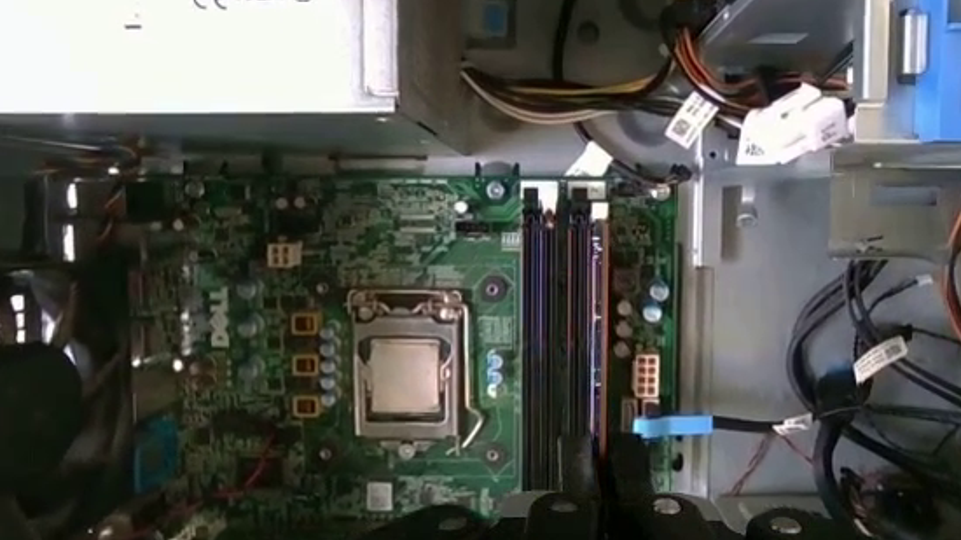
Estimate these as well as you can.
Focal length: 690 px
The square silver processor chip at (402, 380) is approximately 3.2 centimeters in width.
